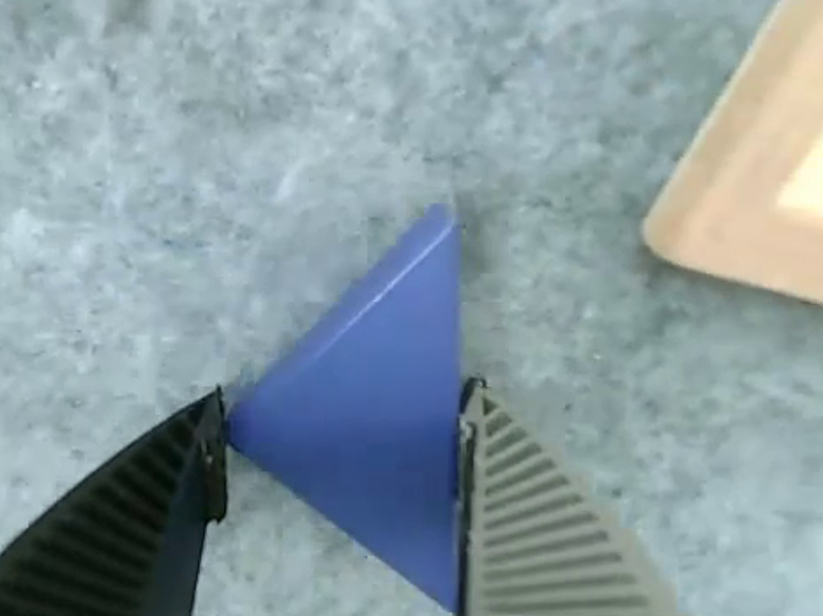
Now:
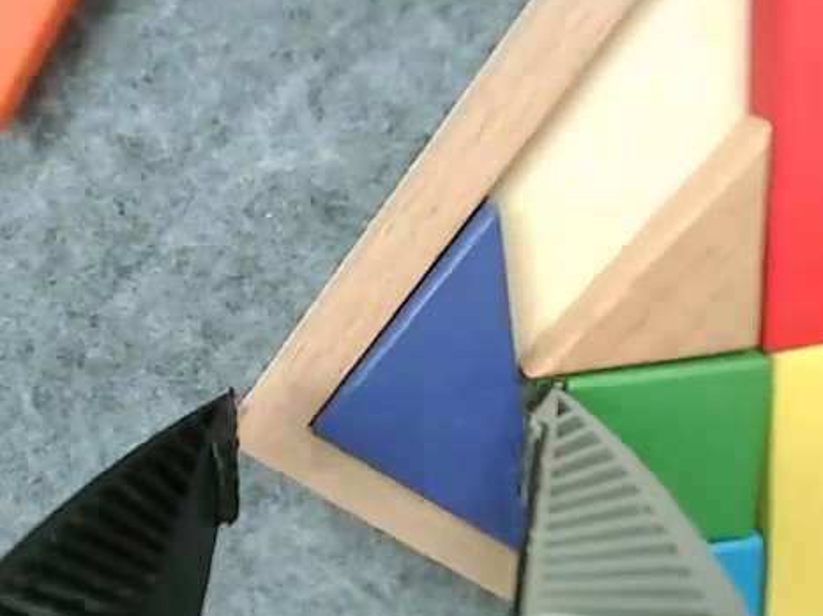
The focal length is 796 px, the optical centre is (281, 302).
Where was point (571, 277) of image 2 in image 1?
out of view
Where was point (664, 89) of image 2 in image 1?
out of view
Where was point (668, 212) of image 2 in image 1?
out of view
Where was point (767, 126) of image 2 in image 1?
out of view
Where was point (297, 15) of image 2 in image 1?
out of view
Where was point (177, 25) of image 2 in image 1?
out of view
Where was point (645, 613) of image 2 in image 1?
on the gripper
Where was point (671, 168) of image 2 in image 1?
out of view
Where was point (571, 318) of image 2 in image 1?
out of view
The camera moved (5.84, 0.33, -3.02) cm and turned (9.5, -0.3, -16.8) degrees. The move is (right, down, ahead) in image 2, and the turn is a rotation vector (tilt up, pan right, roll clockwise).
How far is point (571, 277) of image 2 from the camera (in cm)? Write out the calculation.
Same point in image 1: out of view, so can't triangulate
Depth ≈ 12.8 cm
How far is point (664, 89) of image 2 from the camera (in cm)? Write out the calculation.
Same point in image 1: out of view, so can't triangulate
Depth ≈ 11.5 cm
